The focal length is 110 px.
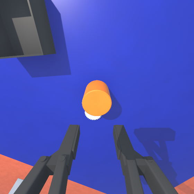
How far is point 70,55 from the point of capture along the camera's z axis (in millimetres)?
219

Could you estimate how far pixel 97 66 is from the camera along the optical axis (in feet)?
0.747

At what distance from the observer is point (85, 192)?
155.7 cm

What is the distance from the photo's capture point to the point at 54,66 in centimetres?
22.8

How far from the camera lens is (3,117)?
0.932ft

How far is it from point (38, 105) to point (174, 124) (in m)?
0.361

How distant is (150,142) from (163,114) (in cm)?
10.1

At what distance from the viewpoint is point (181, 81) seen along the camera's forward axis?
239mm

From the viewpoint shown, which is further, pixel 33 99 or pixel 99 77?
pixel 33 99

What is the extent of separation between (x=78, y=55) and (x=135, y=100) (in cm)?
16.6

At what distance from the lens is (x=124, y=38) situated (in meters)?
0.206

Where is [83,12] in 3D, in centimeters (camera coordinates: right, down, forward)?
(-2.4, -14.9, 18.9)

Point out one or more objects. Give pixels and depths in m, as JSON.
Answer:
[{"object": "bin", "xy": [23, 29], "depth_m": 0.198}, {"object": "cylinder", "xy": [96, 99], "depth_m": 0.189}]

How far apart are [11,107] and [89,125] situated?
8.08 inches

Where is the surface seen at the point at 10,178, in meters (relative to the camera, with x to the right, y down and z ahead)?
(-1.147, 1.082, 1.425)

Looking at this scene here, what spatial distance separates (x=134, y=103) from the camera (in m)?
0.263

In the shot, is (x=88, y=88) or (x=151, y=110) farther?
(x=151, y=110)

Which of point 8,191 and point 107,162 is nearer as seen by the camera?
point 107,162
